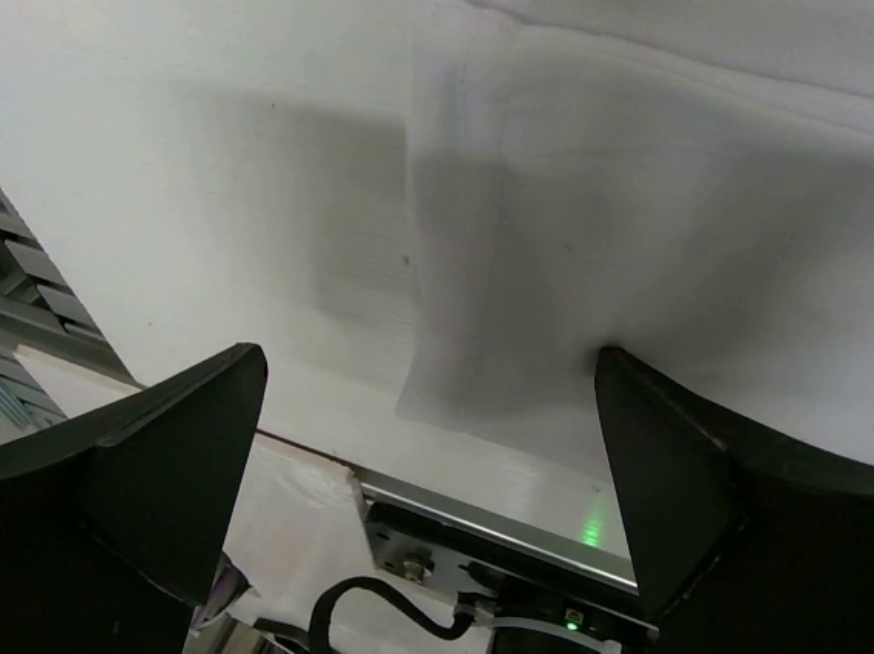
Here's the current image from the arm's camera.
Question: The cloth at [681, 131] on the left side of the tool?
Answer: no

